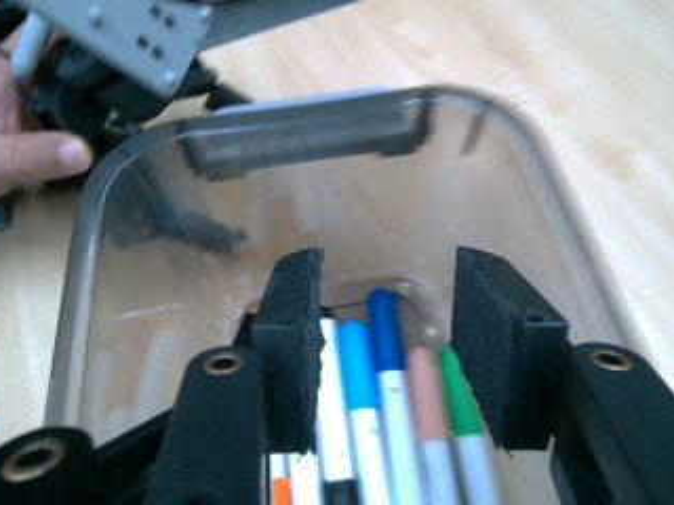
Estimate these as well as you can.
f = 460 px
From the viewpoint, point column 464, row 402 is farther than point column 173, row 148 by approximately 0.052m.
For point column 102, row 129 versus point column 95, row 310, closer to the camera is point column 95, row 310.
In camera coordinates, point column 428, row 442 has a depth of 0.218m.
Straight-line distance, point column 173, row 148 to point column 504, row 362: 0.145m.
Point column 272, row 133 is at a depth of 0.179m.
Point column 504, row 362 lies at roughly 0.075m from the camera.
